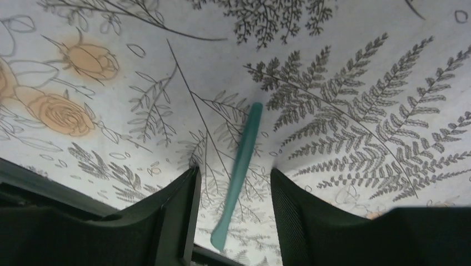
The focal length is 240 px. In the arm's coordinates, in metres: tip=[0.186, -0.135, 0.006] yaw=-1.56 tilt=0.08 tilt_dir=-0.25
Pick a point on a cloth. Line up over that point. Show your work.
Cloth: pixel (136, 76)
Where the gripper would land: (233, 165)
Error right in the image ≈ -0.040 m
Error up in the image ≈ 0.065 m
Image right, in the arm's axes = (cos(yaw), sin(yaw)) = (cos(-1.56), sin(-1.56)) = (0.011, -1.000)
Image up, in the arm's axes = (-sin(yaw), cos(yaw)) = (1.000, 0.011)
Move = error right × image right + error up × image up = -0.040 × (0.011, -1.000) + 0.065 × (1.000, 0.011) = (0.065, 0.041) m
Target = tip + move = (0.186, -0.135) + (0.065, 0.041) = (0.251, -0.094) m
Distance to move = √(0.065² + 0.041²) = 0.077 m
Already lined up (within 0.02 m)? 0.077 ≥ 0.02, so no
